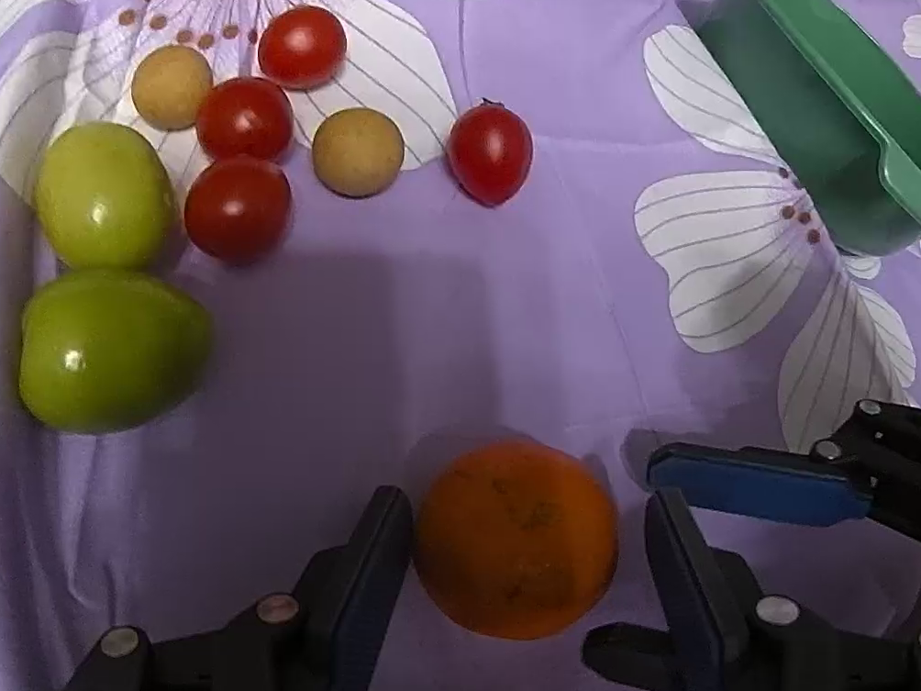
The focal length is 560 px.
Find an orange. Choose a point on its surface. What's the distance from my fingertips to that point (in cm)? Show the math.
Where the fingertips would meet: at (535, 507), depth: about 13.1 cm
Orange: at (517, 540), depth: about 9.9 cm
Ahead = object depth - fingertip depth = 9.9 - 13.1 = -3.2 cm
Right of the fingertips: about -0.3 cm
Down from the fingertips: about -0.2 cm
Distance = sqrt(ahead^2 + right^2 + down^2) = sqrt((-3.2)^2 + (-0.3)^2 + (-0.2)^2) = 3.2 cm
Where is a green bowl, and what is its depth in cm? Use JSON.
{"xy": [838, 100], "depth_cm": 19.3}
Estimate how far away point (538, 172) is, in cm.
19.1
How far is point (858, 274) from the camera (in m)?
0.280
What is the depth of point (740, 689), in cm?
6.3
